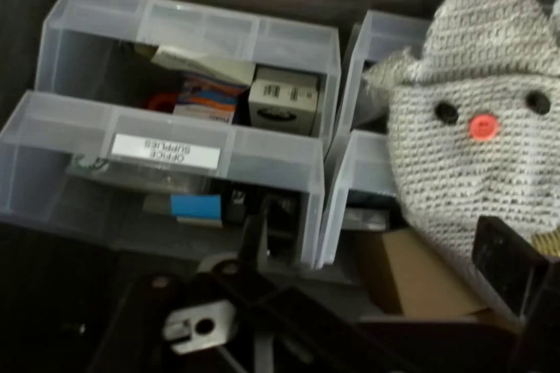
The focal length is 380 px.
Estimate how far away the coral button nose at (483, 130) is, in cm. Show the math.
Real size ≈ 2.0 cm
Edges: (481, 114), (485, 140)
Size in pixels = √((485 − 481)² + (140 − 114)²) = 26 px
Distance = focal length × real size ÷ size in pixels = 380 × 2.0 ÷ 26 = 29.2 cm
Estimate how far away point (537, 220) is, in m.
0.285
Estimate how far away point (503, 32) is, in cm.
27.5
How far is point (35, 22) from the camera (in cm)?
35.1
